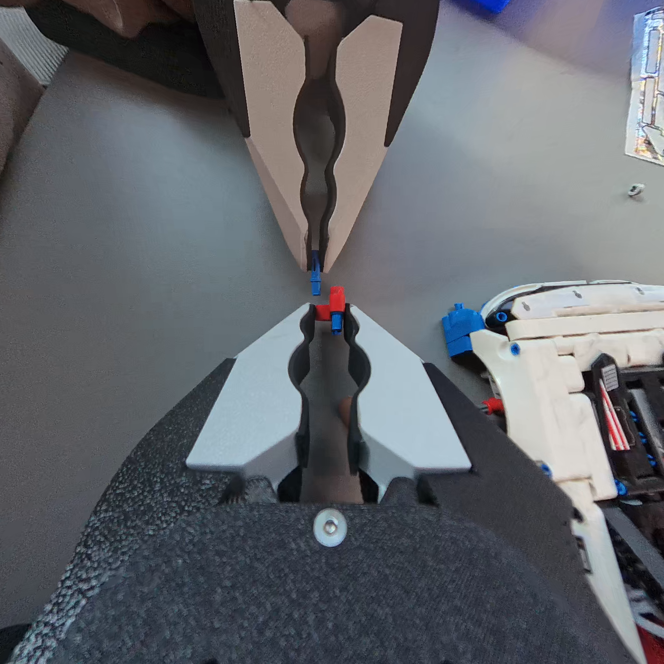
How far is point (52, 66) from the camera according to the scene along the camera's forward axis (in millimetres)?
194

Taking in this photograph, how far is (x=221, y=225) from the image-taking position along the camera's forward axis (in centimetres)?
17.3

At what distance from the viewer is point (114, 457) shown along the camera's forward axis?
0.452 feet

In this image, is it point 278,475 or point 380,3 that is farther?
point 380,3

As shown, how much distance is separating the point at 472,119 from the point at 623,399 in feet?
0.684

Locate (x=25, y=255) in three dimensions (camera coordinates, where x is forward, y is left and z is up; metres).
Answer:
(0.159, 0.175, 0.044)

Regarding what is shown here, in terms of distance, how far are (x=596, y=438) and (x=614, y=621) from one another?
0.193ft

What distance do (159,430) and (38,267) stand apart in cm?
16.2

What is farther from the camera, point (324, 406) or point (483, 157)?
point (483, 157)

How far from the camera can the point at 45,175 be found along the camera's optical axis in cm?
17.2

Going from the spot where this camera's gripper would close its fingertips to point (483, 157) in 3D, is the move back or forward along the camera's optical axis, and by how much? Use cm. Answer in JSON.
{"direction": "forward", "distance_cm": 4.7}

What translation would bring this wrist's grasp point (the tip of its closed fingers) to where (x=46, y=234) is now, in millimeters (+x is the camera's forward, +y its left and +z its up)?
(10, 167, 43)

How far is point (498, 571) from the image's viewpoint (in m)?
0.045

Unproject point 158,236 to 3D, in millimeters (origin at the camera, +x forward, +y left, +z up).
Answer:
(168, 105, 58)

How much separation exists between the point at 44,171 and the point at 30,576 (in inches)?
8.60

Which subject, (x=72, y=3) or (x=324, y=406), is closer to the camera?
(x=324, y=406)

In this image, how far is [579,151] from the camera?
0.680 feet

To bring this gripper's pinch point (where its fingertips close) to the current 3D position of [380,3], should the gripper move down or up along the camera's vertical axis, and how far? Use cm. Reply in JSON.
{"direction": "up", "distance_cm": 10.8}

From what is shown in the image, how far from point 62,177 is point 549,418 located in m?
0.290

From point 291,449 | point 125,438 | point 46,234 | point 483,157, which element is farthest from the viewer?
point 483,157

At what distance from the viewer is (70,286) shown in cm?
15.7

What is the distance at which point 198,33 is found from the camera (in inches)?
7.39

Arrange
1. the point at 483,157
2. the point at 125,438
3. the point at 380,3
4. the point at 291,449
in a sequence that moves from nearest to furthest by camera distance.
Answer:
the point at 291,449 → the point at 380,3 → the point at 125,438 → the point at 483,157

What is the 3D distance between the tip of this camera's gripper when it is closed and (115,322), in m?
0.120

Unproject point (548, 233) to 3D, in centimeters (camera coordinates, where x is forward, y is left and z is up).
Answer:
(18.8, -14.6, 6.6)

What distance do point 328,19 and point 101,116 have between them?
0.544 ft

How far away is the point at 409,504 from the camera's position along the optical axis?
0.174 feet
